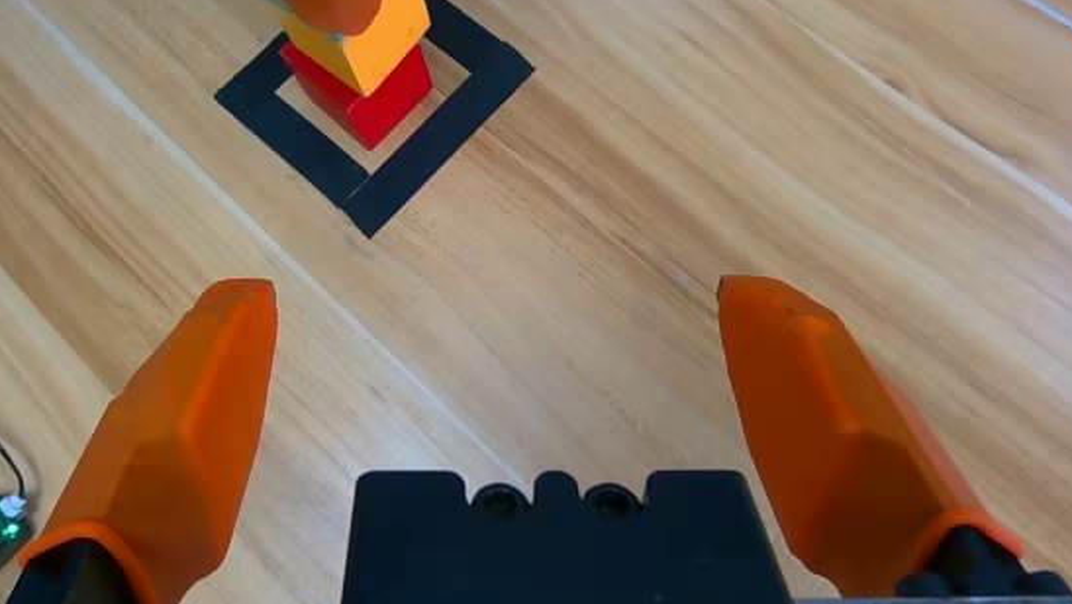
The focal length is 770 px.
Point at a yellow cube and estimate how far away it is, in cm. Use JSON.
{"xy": [361, 59], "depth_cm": 26.9}
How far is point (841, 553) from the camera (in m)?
0.104
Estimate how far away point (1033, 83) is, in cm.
30.5
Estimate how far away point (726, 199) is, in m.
0.308
